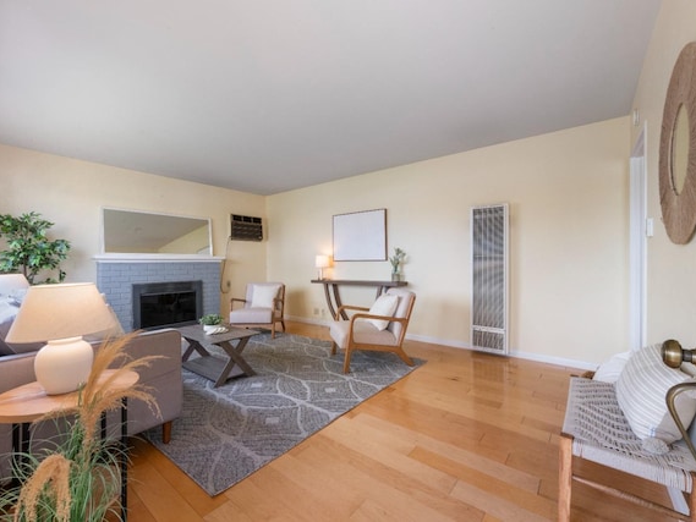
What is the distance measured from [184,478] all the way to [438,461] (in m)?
1.33

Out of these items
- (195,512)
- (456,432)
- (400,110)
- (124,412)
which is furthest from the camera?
(400,110)

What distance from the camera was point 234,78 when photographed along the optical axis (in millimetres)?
2162

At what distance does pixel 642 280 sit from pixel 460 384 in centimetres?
174

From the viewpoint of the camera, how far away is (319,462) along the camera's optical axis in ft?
5.33

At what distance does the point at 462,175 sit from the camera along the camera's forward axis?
364 cm

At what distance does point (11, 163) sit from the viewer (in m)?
3.35

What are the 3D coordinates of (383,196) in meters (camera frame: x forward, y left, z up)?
(4.33, -0.52, 0.95)

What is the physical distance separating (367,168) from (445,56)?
234cm

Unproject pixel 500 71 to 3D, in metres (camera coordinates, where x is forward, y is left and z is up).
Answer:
(2.08, -1.08, 1.34)

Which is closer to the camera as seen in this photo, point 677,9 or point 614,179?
point 677,9

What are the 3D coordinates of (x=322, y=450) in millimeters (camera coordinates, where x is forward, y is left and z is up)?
(1727, 148, -1105)

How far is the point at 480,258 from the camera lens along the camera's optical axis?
11.1 ft

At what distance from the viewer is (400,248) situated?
4.15m

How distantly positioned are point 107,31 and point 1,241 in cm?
311

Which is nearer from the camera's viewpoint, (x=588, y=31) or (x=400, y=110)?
(x=588, y=31)

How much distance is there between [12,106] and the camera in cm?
251

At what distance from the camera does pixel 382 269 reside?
14.3 ft

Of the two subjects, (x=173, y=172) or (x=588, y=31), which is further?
(x=173, y=172)

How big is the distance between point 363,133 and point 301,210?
250 cm

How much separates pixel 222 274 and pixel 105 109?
3.01 m

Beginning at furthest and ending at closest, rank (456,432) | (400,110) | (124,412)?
(400,110)
(456,432)
(124,412)

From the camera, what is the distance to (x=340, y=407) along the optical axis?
86.7 inches
